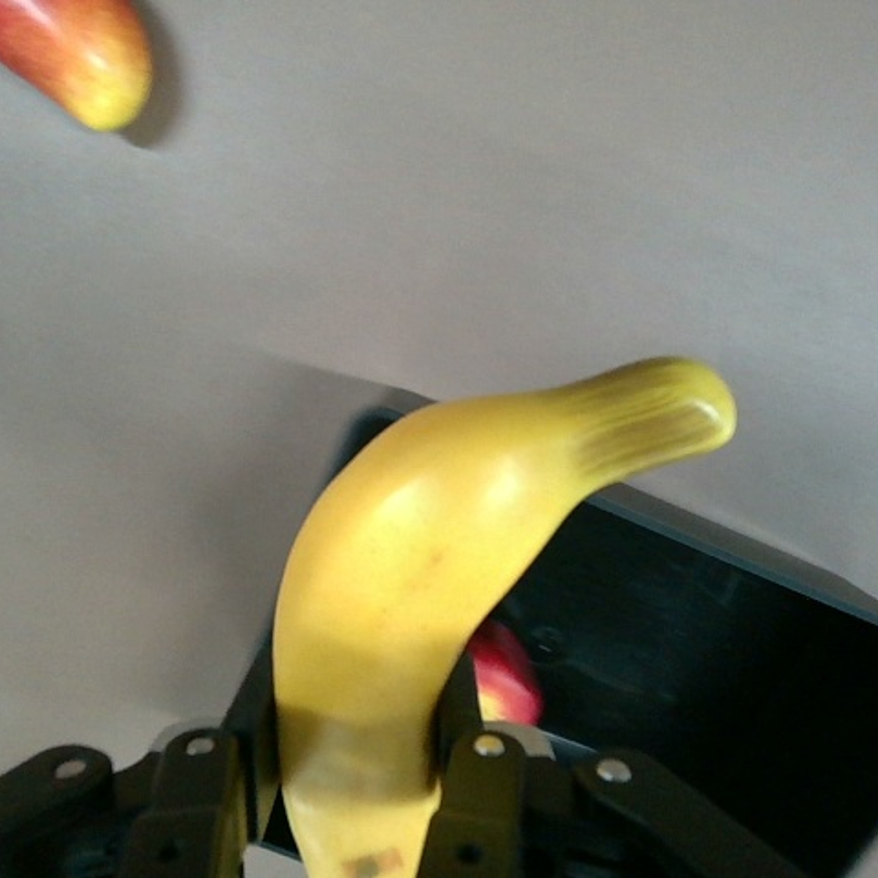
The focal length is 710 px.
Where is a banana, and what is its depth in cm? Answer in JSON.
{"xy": [434, 520], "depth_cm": 11.7}
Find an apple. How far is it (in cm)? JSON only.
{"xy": [81, 50], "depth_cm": 31.8}
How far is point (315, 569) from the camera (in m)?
0.125
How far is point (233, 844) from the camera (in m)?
0.099
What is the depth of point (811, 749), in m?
0.409
